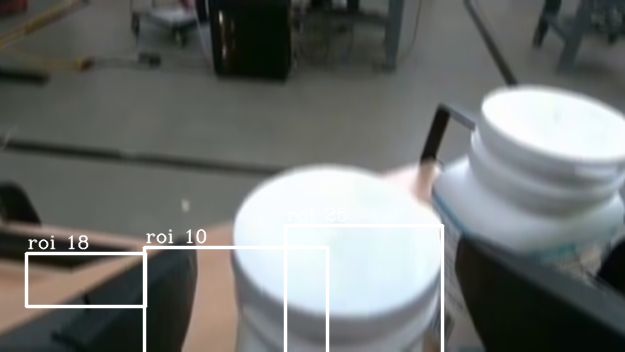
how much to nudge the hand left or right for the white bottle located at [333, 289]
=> Left: 0.3 centimeters
